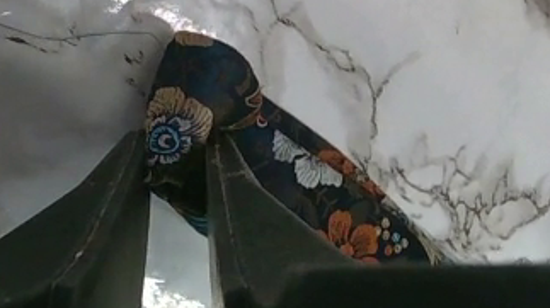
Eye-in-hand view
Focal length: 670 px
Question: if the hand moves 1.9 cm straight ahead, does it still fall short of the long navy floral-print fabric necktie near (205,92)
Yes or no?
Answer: no

